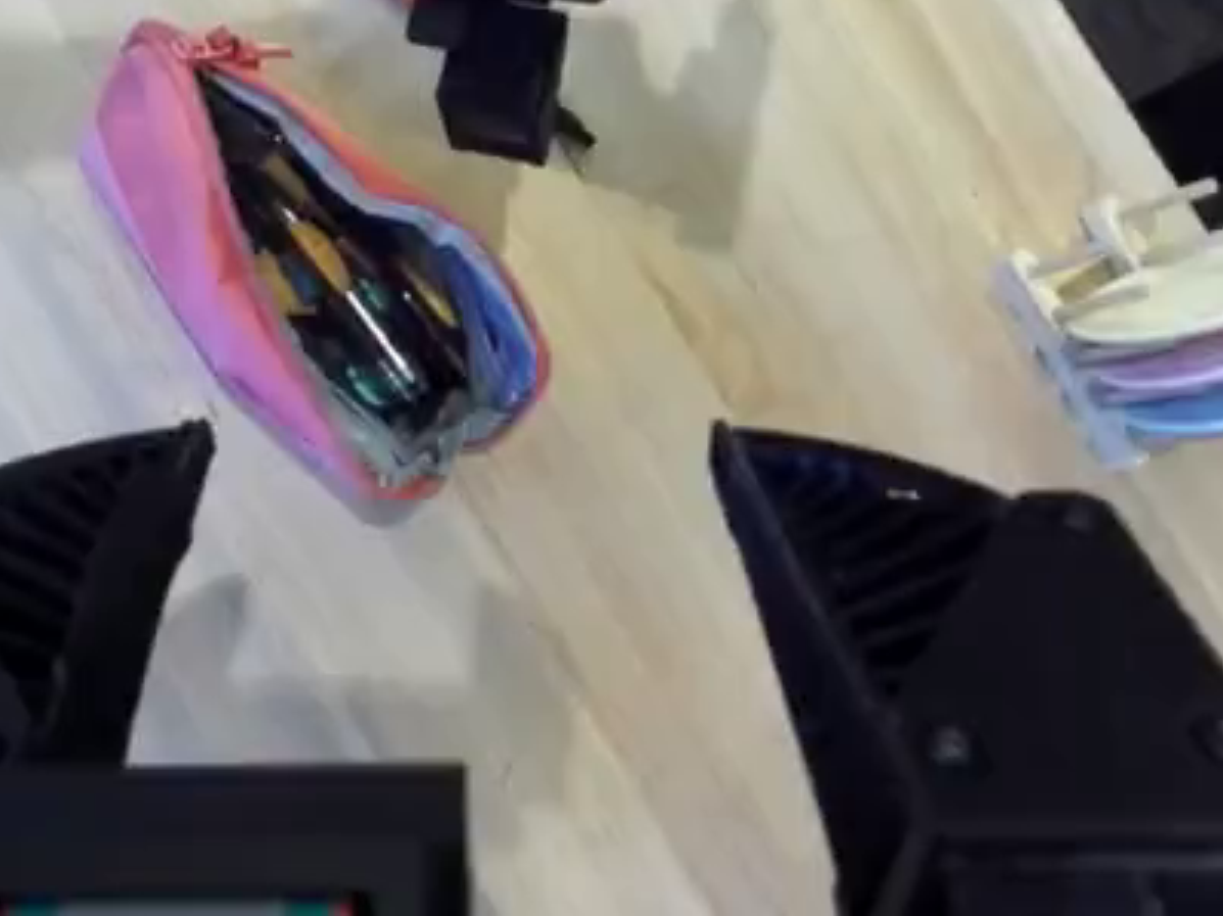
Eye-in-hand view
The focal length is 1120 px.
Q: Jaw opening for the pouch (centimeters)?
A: 10.4 centimeters
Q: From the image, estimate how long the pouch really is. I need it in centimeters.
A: 21.8 centimeters
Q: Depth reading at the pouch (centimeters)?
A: 42.6 centimeters
